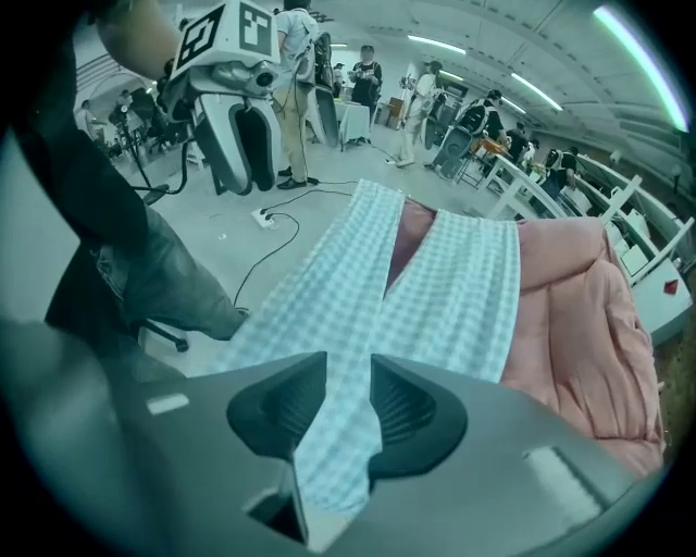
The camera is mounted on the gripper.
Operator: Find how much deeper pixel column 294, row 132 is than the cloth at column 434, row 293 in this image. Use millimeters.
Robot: 760 millimeters.
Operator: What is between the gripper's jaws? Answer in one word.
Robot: Cloth
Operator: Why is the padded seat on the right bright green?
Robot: It isn't green; the padded seat is pink.
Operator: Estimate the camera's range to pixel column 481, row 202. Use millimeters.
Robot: 2111 millimeters.
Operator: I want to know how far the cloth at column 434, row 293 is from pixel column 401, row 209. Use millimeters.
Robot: 221 millimeters.
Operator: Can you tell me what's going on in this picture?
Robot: A gripper's jaws are at a blue-and-white checked cloth by a padded pink seat, while another gripper is held up nearby and several people stand or work in a large bright room.
